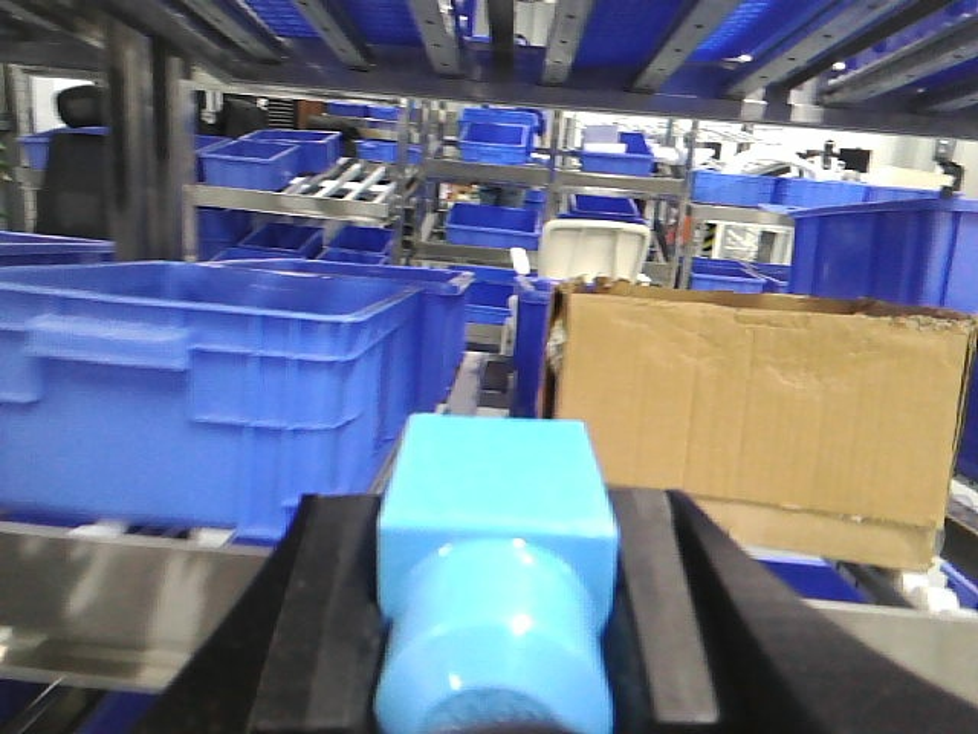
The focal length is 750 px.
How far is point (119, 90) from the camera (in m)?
1.016
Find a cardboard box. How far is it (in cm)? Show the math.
Location: (751, 404)
Edges: (556, 375), (957, 446)
Span in the image = √((957 − 556)² + (446 − 375)²) = 407 px
Real span ≈ 29.7 cm
Distance from the camera = focal length × real span / span in the image = 750 × 29.7 / 407 = 54.7 cm
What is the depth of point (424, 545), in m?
0.094
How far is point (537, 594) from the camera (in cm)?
8.8
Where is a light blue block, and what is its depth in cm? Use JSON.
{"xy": [498, 506], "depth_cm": 9.7}
